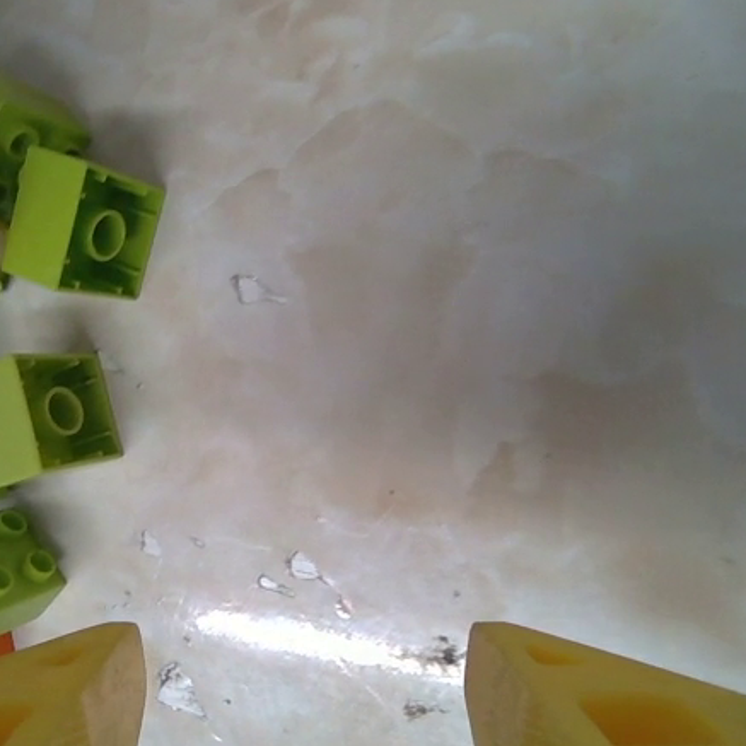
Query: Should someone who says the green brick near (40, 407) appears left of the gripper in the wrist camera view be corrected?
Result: No
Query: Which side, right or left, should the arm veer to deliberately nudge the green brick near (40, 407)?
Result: Left
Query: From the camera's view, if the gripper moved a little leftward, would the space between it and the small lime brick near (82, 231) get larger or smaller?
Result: Smaller
